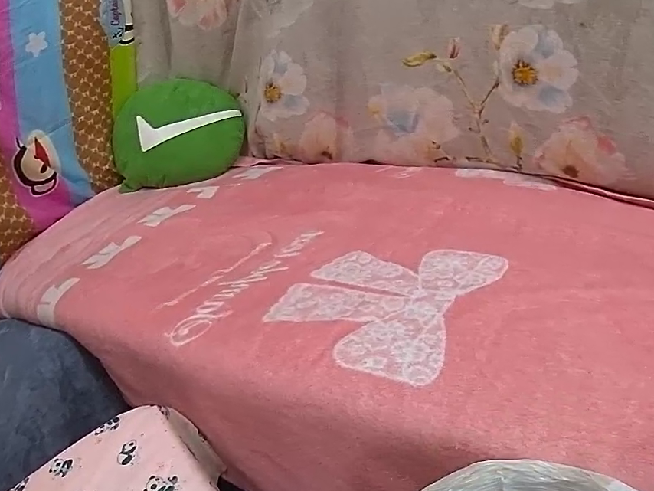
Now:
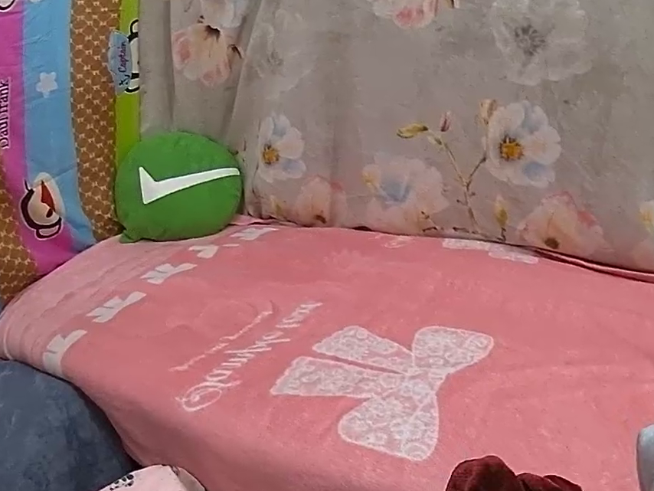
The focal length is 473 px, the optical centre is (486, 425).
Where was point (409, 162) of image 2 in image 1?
[417, 91]
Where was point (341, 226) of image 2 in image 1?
[349, 161]
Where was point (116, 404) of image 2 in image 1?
[106, 348]
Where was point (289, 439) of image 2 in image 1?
[279, 367]
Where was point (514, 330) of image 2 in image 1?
[530, 253]
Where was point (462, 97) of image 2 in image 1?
[471, 23]
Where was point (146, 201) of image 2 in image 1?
[145, 148]
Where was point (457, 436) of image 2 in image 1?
[466, 359]
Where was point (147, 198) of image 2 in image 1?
[145, 145]
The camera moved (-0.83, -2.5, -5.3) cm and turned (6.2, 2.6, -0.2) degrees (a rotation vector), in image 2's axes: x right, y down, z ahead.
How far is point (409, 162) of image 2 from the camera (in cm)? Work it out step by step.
Same point in image 1: (417, 91)
Lens distortion: too large to triangulate
Estimated depth ~ 86.3 cm
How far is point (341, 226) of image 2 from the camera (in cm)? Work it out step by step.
Same point in image 1: (349, 161)
Lens distortion: too large to triangulate
Estimated depth ~ 102.6 cm
